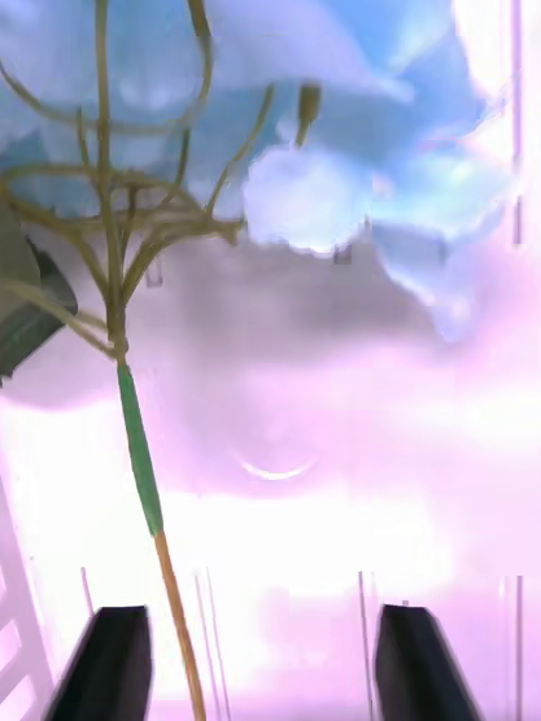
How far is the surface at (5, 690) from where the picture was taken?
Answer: I'd estimate 187 mm.
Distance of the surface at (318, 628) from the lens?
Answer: Estimated at 181 mm.
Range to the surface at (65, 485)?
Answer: The surface at (65, 485) sits about 188 mm away.
